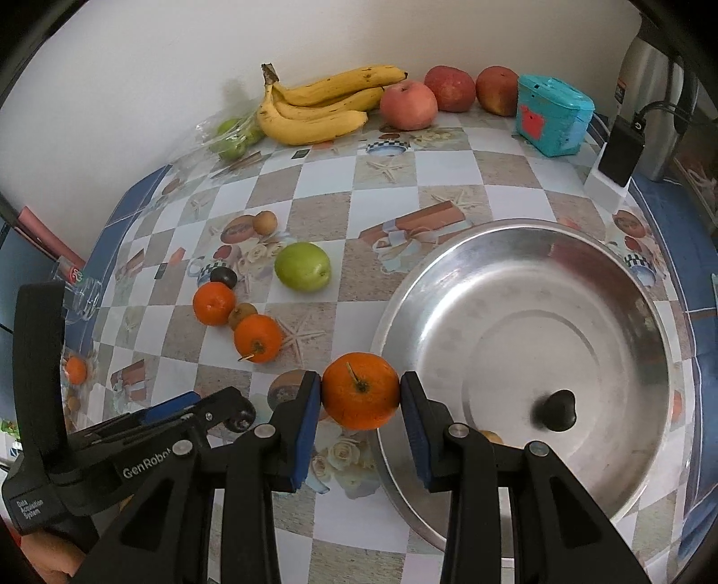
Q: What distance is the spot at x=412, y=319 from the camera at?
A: 178 millimeters.
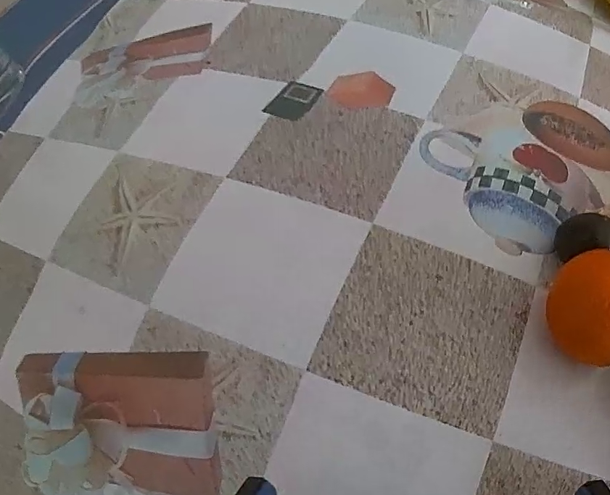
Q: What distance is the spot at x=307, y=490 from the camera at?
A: 125 millimeters.
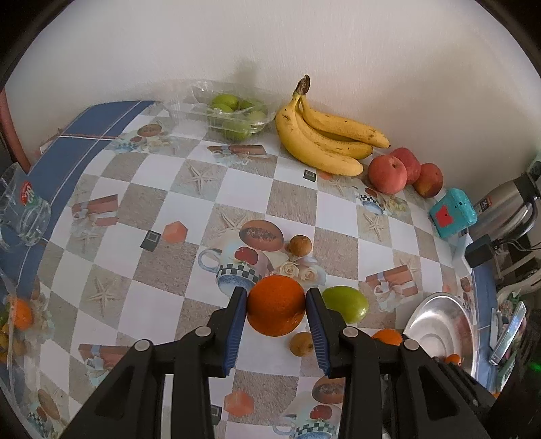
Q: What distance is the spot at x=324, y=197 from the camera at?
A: 296 millimeters.
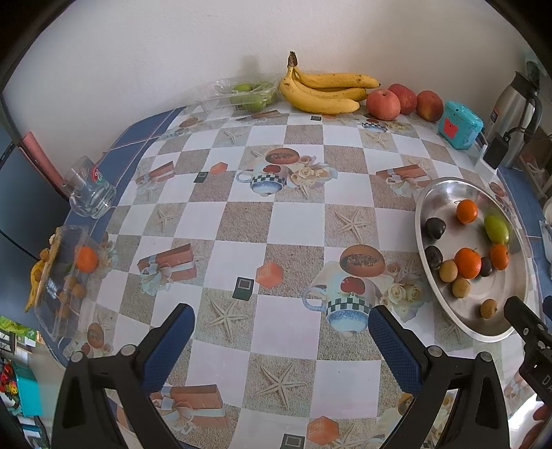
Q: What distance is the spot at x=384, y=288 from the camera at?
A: 206 millimeters.
